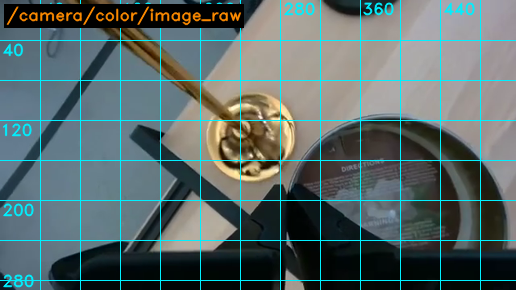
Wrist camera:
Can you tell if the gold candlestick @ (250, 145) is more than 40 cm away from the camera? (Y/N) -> N
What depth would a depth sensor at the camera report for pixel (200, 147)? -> 20.4 cm
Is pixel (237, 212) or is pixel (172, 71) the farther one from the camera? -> pixel (237, 212)
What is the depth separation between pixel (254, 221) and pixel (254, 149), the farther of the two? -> 11.4 cm
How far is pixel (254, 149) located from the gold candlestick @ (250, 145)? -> 0.4 cm
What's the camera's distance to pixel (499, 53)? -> 17.3 cm
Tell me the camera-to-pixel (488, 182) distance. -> 10.9 cm
